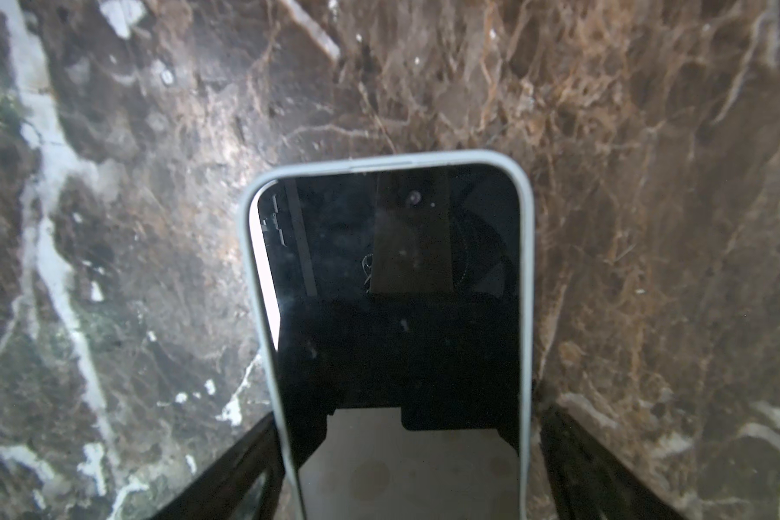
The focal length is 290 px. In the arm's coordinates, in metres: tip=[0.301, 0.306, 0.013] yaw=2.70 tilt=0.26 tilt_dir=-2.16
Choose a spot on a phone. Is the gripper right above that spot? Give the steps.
Phone: at (388, 248)
Where the gripper would land: (413, 420)
Error right in the picture ≈ -0.008 m
Error up in the picture ≈ 0.054 m
Picture right, in the arm's axes = (cos(yaw), sin(yaw)) = (cos(2.70), sin(2.70)) = (-0.904, 0.427)
Picture up, in the arm's axes = (-sin(yaw), cos(yaw)) = (-0.427, -0.904)
Move = error right × picture right + error up × picture up = -0.008 × (-0.904, 0.427) + 0.054 × (-0.427, -0.904) = (-0.016, -0.052) m
Goal = tip + move = (0.301, 0.306) + (-0.016, -0.052) = (0.285, 0.254) m
Distance to move = √((-0.016)² + (-0.052)²) = 0.054 m
Lined up (within 0.02 m)? 0.054 ≥ 0.02, so no
